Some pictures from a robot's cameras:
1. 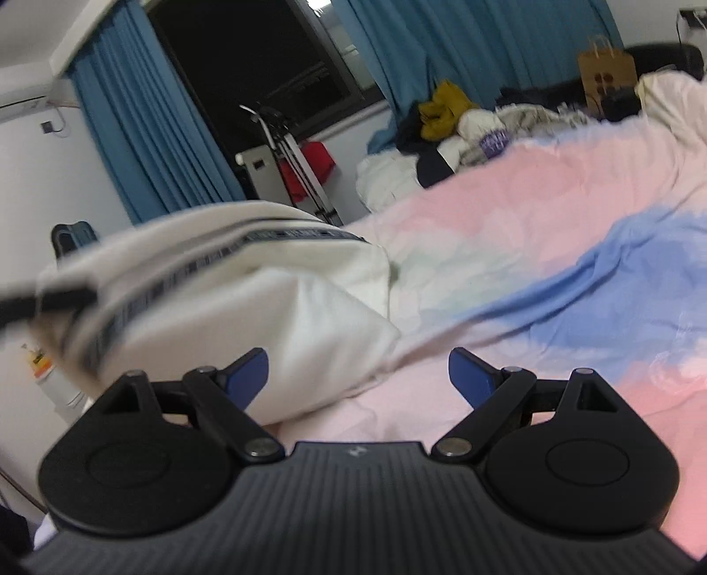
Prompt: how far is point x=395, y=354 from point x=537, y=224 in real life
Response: Approx. 25.5 cm.

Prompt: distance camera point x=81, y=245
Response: Approx. 142.7 cm.

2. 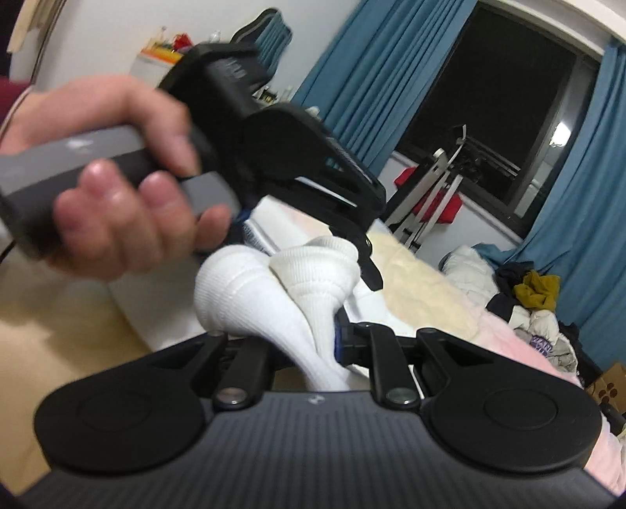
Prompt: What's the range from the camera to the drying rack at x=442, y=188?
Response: Approx. 140.9 cm.

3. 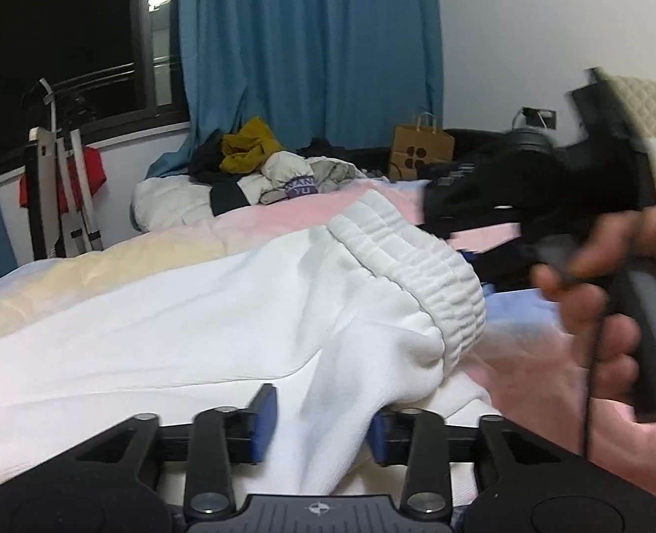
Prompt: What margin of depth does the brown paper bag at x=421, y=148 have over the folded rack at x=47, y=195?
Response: Approx. 81.7 cm.

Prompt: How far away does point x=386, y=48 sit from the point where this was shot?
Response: Approx. 172.2 cm.

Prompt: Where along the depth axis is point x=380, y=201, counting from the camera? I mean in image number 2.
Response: Approx. 15.2 cm.

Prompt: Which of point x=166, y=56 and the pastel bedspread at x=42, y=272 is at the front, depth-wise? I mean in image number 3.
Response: The pastel bedspread at x=42, y=272.

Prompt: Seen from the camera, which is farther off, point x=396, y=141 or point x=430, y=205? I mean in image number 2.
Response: Point x=396, y=141.

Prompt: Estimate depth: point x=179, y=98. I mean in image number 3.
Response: Approx. 159.5 cm.

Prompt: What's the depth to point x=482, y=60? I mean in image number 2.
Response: Approx. 146.3 cm.

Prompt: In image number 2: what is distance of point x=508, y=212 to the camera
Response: Approx. 148.6 cm.

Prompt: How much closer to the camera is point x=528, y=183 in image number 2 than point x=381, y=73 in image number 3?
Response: 33.0 cm.

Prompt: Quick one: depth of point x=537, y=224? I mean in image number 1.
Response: Approx. 37.8 cm.

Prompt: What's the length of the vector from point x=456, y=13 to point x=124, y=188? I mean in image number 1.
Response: Approx. 230.3 cm.

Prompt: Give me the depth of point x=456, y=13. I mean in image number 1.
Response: Approx. 113.7 cm.

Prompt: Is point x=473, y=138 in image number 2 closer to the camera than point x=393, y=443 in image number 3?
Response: No.

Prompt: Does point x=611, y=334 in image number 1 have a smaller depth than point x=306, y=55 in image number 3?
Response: Yes.

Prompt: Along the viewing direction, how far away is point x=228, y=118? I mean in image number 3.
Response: Approx. 148.5 cm.

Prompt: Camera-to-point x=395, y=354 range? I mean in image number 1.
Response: Approx. 29.8 cm.

